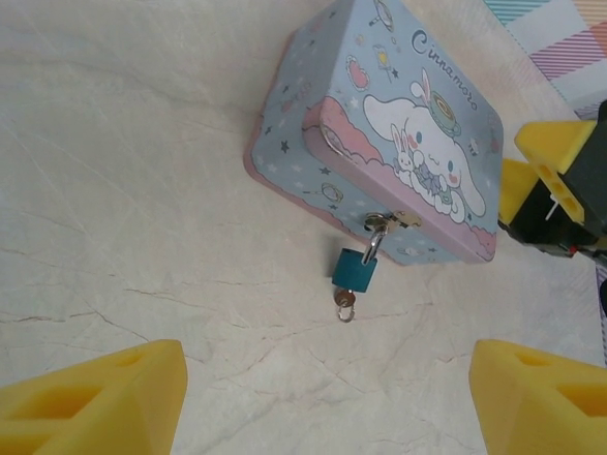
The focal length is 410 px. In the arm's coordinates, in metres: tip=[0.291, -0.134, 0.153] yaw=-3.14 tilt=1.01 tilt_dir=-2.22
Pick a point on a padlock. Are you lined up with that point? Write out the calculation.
Padlock: pixel (354, 268)
Spot straight below the gripper: (125, 344)
Gap right in the image ~ 0.128 m
Gap up in the image ~ 0.045 m
Image right, in the arm's axes = (cos(yaw), sin(yaw)) = (cos(-3.14), sin(-3.14)) = (-1.000, -0.002)
Image up, in the arm's axes = (-sin(yaw), cos(yaw)) = (0.002, -1.000)
Move = gap right * image right + gap up * image up = 0.128 * (-1.000, -0.002) + 0.045 * (0.002, -1.000) = (-0.128, -0.045) m
Goal = tip + move = (0.291, -0.134) + (-0.128, -0.045) = (0.163, -0.179) m
Length of the move = sqrt((-0.128)**2 + (-0.045)**2) = 0.136 m
Lined up (within 0.02 m)? 0.136 >= 0.02, so no
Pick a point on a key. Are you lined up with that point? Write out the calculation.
Key: pixel (345, 297)
Spot straight below the gripper: (125, 344)
Gap right in the image ~ 0.139 m
Gap up in the image ~ 0.027 m
Image right, in the arm's axes = (cos(yaw), sin(yaw)) = (cos(-3.14), sin(-3.14)) = (-1.000, -0.002)
Image up, in the arm's axes = (-sin(yaw), cos(yaw)) = (0.002, -1.000)
Move = gap right * image right + gap up * image up = 0.139 * (-1.000, -0.002) + 0.027 * (0.002, -1.000) = (-0.139, -0.027) m
Goal = tip + move = (0.291, -0.134) + (-0.139, -0.027) = (0.152, -0.161) m
Length of the move = sqrt((-0.139)**2 + (-0.027)**2) = 0.142 m
Lined up (within 0.02 m)? 0.142 >= 0.02, so no
